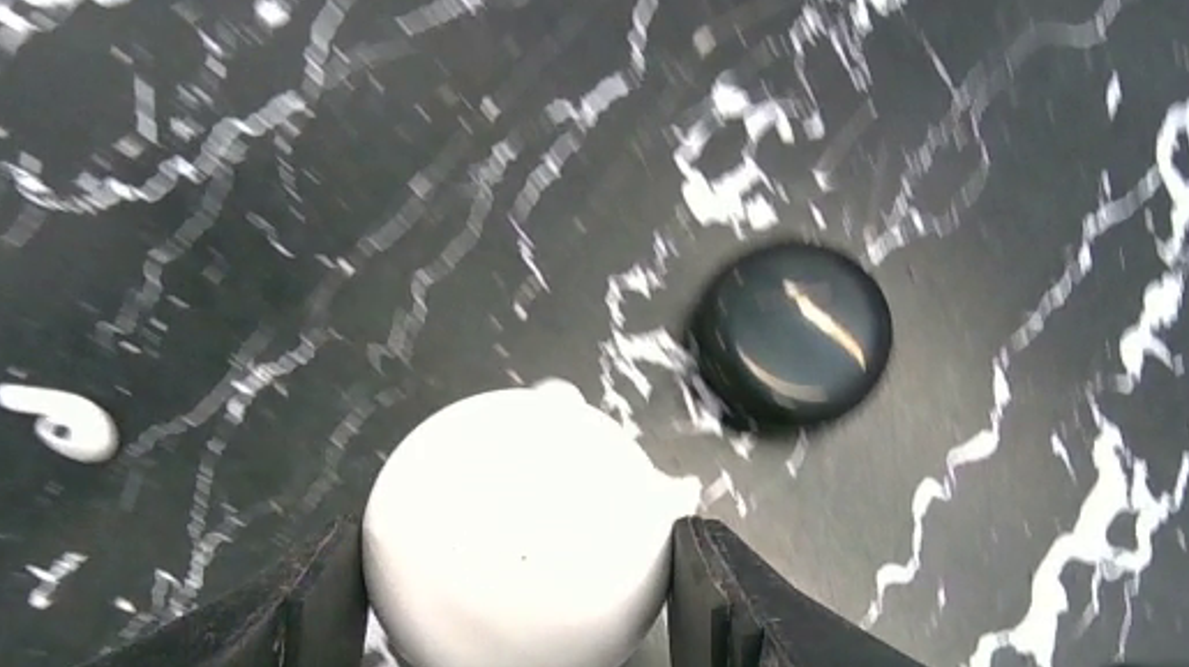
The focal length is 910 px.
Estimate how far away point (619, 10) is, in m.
0.256
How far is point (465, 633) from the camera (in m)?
0.135
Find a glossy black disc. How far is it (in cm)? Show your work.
Location: (793, 335)
Endpoints: (705, 379), (880, 291)
Apparent size = √((880 - 705)² + (379 - 291)²) = 196 px
Real size ≈ 4.7 cm
Depth = focal length · real size / apparent size = 910 · 4.7 / 196 = 21.8 cm
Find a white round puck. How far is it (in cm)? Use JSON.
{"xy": [518, 527], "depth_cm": 13.4}
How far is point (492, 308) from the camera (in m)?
0.238
